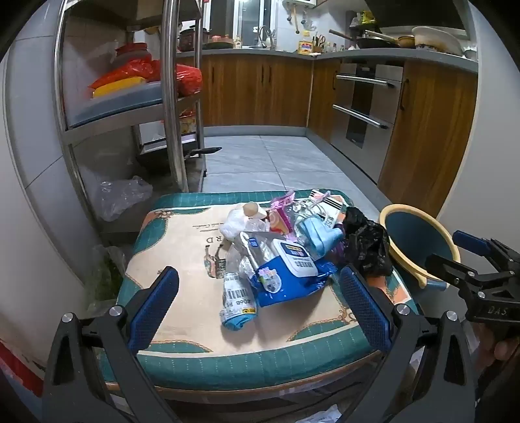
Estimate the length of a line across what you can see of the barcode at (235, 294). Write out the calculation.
Actual size ≈ 2.5 cm
Edges: (227, 295), (247, 293)
Size in the image = √((247 − 227)² + (295 − 293)²) = 20 px
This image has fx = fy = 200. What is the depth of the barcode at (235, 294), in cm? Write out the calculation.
Distance from the camera = focal length × actual size / size in the image = 200 × 2.5 / 20 = 25.0 cm
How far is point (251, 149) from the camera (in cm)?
140.2
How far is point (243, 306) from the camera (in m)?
0.23
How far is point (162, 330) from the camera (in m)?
0.22
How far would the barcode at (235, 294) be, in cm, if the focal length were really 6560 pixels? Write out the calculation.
Distance from the camera = focal length × actual size / size in the image = 6560 × 2.5 / 20 = 820.0 cm
